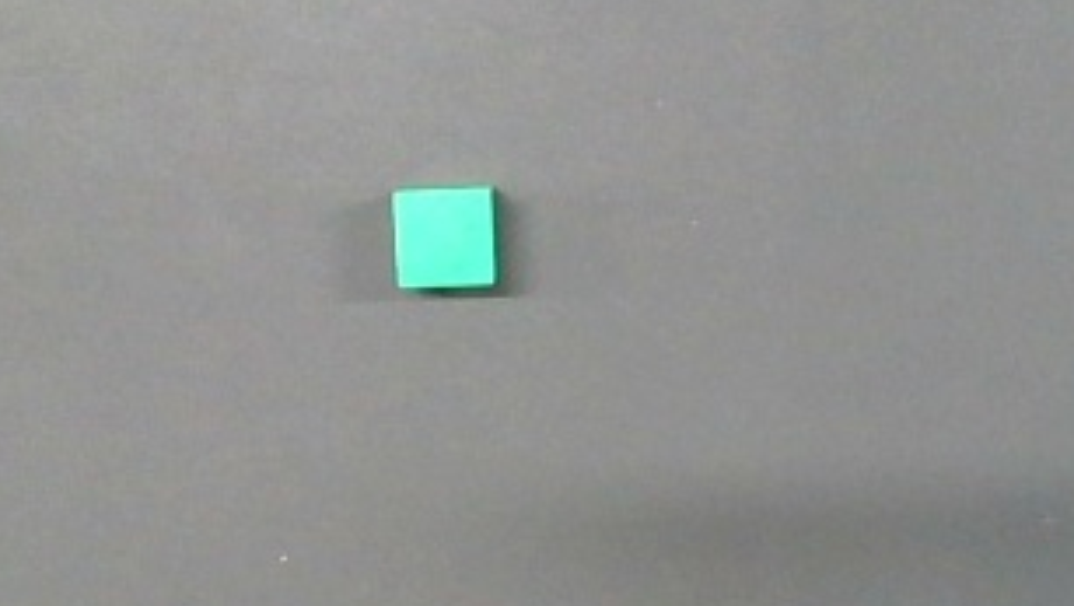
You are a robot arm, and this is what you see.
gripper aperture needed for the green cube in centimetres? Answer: 3.6
